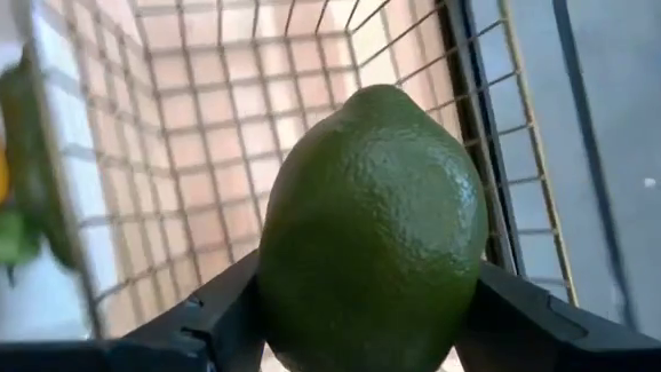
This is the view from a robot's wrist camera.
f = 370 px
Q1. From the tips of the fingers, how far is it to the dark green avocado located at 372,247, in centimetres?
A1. Approx. 4.0 centimetres

